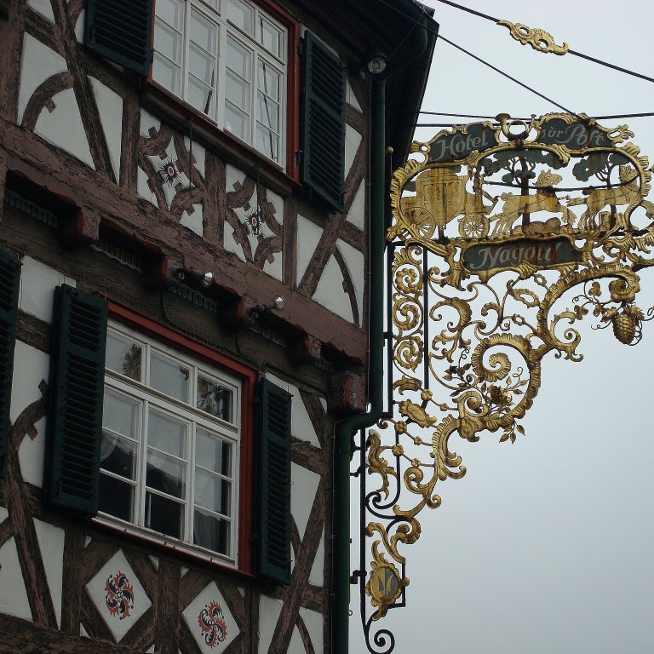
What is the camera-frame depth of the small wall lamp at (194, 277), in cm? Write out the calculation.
Edges: (173, 273), (214, 280)
Actual span across the view ~ 26.7 cm
Apparent span = sqrt((214 - 173)**2 + (280 - 273)**2) = 42 px
Focal length ~ 1640 px
Distance = focal length * actual span / apparent span = 1640 * 26.7 / 42 = 1042.6 cm
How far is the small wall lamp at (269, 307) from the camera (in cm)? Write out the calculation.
Edges: (250, 313), (285, 300)
Actual span across the view ~ 25.0 cm
Apparent span = sqrt((285 - 250)**2 + (313 - 300)**2) = 37 px
Distance = focal length * actual span / apparent span = 1640 * 25.0 / 37 = 1108.1 cm
